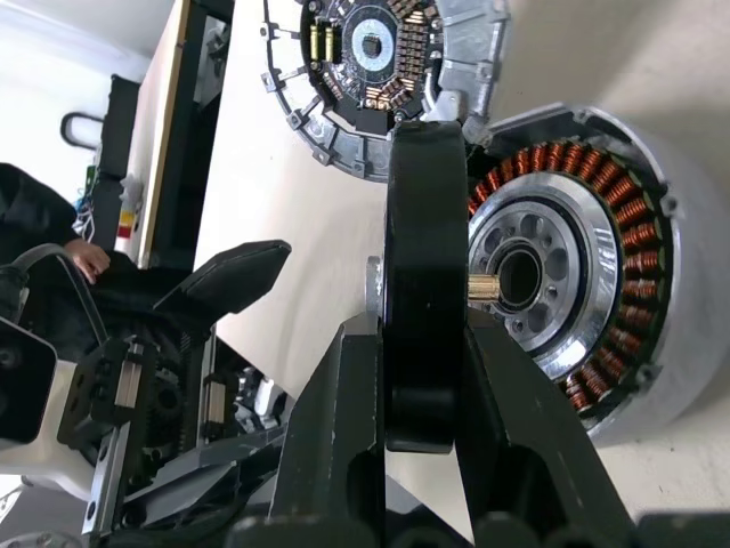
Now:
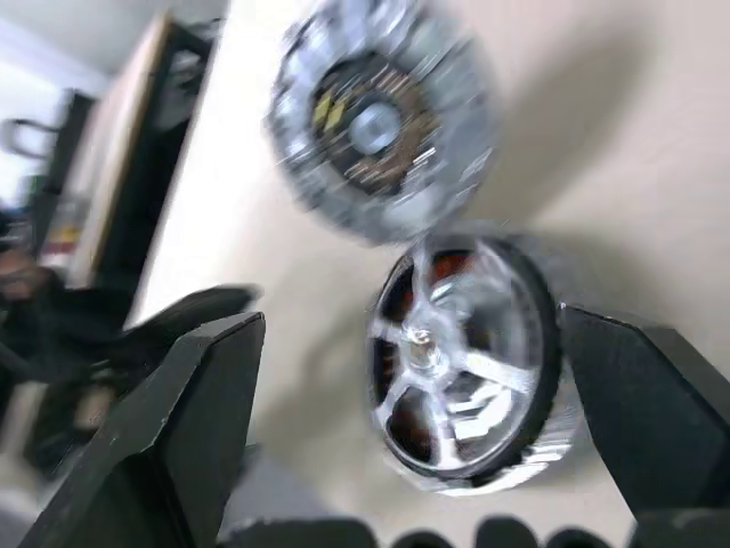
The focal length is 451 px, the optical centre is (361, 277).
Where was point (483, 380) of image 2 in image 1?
moved
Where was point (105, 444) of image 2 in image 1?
on the gripper
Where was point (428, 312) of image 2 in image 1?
moved
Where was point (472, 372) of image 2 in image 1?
moved
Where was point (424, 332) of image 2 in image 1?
moved
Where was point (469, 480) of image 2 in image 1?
moved
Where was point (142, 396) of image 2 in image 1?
on the gripper
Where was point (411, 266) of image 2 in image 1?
moved
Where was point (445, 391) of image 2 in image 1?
moved
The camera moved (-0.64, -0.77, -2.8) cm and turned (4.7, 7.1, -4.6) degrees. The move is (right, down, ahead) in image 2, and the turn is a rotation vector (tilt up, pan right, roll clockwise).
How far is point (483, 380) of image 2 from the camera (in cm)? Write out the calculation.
Match in image 1: it moved, so can't triangulate
Depth ≈ 13.7 cm
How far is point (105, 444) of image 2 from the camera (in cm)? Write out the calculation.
Match in image 1: it moves with the camera, so can't triangulate
Depth ≈ 5.9 cm
